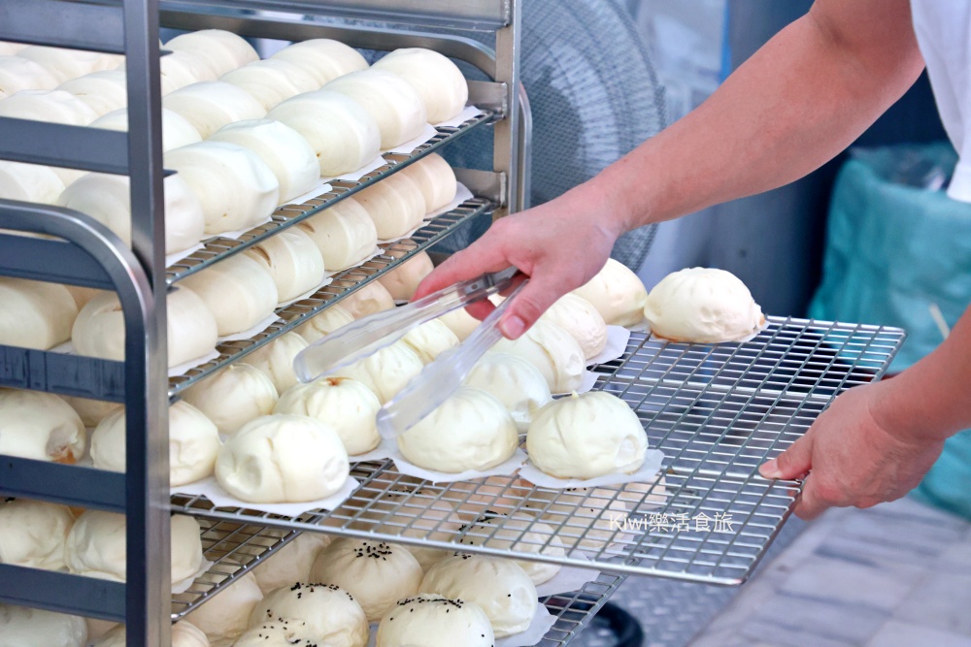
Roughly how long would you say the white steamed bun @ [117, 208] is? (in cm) 9.4
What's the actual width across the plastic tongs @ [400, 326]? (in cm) 7.3
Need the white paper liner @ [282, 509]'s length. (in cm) 11.8
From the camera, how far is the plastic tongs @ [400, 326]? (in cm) 114.7
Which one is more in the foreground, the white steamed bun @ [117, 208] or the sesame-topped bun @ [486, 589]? white steamed bun
